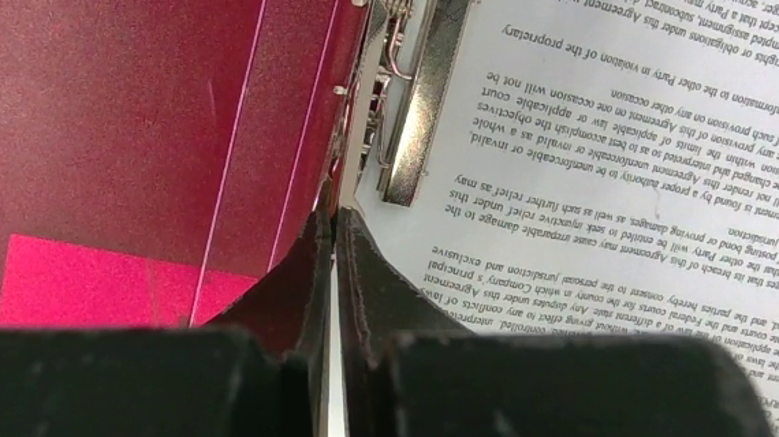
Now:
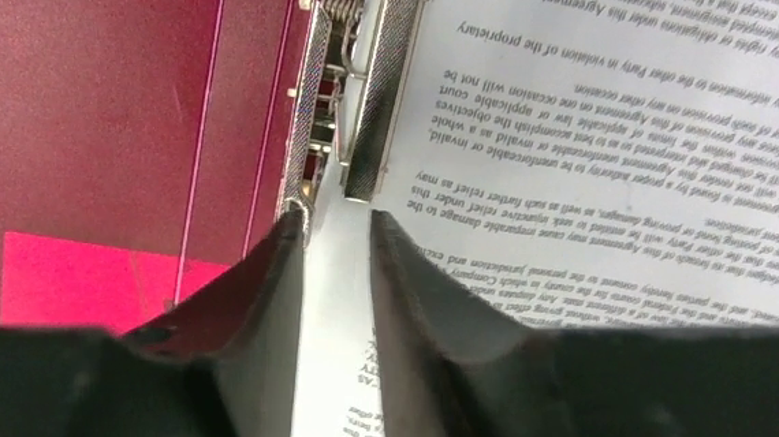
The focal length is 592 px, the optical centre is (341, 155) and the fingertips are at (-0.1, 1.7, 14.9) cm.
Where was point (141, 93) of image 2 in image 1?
[174, 87]
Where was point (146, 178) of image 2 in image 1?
[172, 178]
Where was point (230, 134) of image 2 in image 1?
[264, 133]
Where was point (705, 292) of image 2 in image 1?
[728, 303]
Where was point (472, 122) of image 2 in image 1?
[513, 124]
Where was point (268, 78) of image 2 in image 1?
[309, 76]
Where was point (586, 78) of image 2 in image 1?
[622, 84]
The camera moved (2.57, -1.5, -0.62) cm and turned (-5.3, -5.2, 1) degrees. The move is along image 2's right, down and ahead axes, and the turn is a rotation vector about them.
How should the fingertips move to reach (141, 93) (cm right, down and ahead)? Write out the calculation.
Match in image 1: (174, 87)
Lens distortion: small
Corrected for the turn = (174, 87) rotated by (5.3, 5.2, -1) degrees = (227, 35)
Disparity in x = 227 - 141 = 86 px
Pixels from centre = 227 - 341 = -114 px
Depth = (focal length * move right - pixels from centre * move ahead) / disparity = (592 * 2.57 - (-114) * (-0.62)) / 86 = (1521.44 - 70.68) / 86 = 1450.76 / 86 = 16.9 cm
Right of the camera = (x - centre x) * depth / focal length = (141 - 341) * 16.9 / 592 = -5.7 cm
Down from the camera = (y - centre y) * depth / focal length = (93 - 155) * 16.9 / 592 = -1.8 cm
From the fingertips = (right, down, depth) - fingertips = (-5.7, -1.8, 16.9) - (-0.1, 1.7, 14.9) = (-5.6, -3.5, 2.0) cm
Would the fingertips close on that exact spot? no
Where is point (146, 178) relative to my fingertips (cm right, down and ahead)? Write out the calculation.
Match in image 1: (172, 178)
Lens distortion: small
Corrected for the turn = (172, 178) rotated by (5.3, 5.2, -1) degrees = (229, 126)
Disparity in x = 229 - 146 = 83 px
Pixels from centre = 229 - 341 = -112 px
Depth = (focal length * move right - pixels from centre * move ahead) / disparity = (592 * 2.57 - (-112) * (-0.62)) / 83 = (1521.44 - 69.44) / 83 = 1452 / 83 = 17.5 cm
Right of the camera = (x - centre x) * depth / focal length = (146 - 341) * 17.5 / 592 = -5.8 cm
Down from the camera = (y - centre y) * depth / focal length = (178 - 155) * 17.5 / 592 = 0.7 cm
From the fingertips = (right, down, depth) - fingertips = (-5.8, 0.7, 17.5) - (-0.1, 1.7, 14.9) = (-5.7, -1.0, 2.6) cm
Would the fingertips close on that exact spot? no
